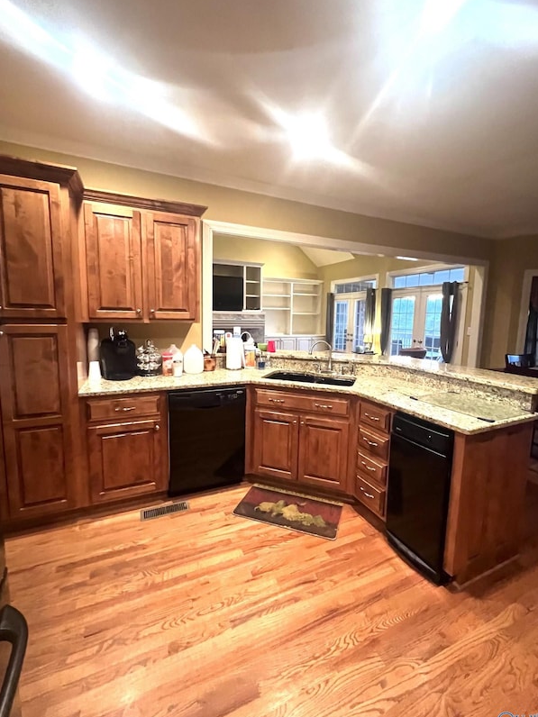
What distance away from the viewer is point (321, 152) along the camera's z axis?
248 cm

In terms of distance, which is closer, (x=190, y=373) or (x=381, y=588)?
(x=381, y=588)

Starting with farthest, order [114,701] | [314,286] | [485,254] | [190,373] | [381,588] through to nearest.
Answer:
[314,286] → [485,254] → [190,373] → [381,588] → [114,701]

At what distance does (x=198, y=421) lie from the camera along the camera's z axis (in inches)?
102

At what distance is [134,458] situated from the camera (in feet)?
8.12

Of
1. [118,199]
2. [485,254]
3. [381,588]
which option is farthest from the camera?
[485,254]

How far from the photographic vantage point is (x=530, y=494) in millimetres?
2780

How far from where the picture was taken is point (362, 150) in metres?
2.42

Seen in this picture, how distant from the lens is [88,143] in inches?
97.1

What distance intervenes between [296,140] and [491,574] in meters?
3.09

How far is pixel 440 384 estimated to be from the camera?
8.29ft

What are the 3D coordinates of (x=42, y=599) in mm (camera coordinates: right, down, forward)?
(-1179, 1255, 1751)

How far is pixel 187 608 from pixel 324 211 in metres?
3.56

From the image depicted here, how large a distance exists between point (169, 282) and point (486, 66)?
2.33 m

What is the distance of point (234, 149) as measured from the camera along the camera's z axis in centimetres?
248

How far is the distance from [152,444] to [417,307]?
5264 mm

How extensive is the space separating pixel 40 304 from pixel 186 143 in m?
1.55

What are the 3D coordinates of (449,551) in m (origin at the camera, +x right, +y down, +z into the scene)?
(1.00, 1.07, 1.82)

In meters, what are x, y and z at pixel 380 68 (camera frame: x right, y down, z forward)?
(0.56, -1.45, 1.58)

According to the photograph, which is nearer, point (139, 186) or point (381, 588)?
point (381, 588)

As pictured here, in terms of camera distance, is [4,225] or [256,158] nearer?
[4,225]

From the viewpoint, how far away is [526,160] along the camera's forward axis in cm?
251

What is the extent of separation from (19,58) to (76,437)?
216 cm
